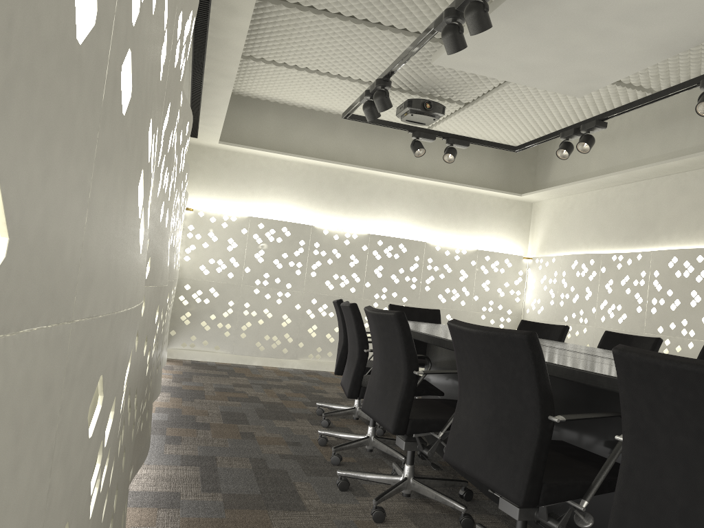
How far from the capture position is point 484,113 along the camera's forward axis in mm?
5321

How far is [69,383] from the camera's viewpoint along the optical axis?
41cm

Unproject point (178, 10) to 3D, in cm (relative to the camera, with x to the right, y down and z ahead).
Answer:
(-29, -42, 102)

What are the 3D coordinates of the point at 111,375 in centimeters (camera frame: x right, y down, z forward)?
(-22, 10, 55)

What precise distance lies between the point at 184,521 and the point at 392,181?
4721 mm

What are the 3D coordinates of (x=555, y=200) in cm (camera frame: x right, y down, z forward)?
(210, -66, 631)

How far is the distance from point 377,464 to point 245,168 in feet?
12.1

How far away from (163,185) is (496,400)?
105cm

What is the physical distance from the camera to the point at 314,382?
5251mm

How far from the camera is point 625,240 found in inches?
205

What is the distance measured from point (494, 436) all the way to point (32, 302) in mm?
1550

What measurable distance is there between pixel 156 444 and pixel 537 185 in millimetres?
5126

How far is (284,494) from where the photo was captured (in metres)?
2.34

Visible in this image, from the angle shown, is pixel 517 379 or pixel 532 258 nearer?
pixel 517 379

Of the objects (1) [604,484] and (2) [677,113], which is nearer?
(1) [604,484]

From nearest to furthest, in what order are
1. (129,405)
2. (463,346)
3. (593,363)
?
1. (129,405)
2. (463,346)
3. (593,363)

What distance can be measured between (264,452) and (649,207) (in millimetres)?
3782

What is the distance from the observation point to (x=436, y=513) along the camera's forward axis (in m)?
2.34

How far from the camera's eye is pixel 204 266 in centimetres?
562

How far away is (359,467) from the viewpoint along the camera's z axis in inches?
112

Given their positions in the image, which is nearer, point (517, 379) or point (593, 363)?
point (517, 379)

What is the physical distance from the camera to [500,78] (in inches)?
141

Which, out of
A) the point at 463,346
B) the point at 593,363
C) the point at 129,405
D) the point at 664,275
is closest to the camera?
the point at 129,405
